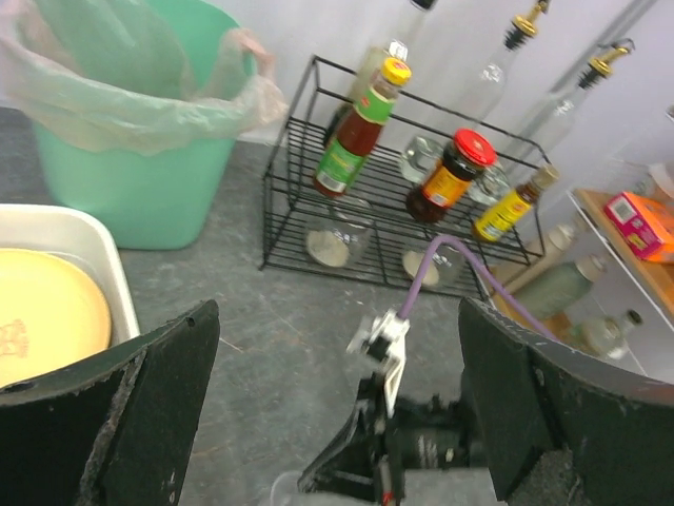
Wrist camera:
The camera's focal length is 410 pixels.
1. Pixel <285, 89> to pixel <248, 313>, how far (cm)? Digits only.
42.2
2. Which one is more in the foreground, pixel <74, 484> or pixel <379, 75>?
pixel <74, 484>
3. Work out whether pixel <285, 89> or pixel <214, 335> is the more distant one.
pixel <285, 89>
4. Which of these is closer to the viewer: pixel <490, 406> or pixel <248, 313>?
pixel <490, 406>
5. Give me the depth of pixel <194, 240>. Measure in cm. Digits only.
60.1
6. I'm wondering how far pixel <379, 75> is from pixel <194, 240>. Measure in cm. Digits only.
34.8
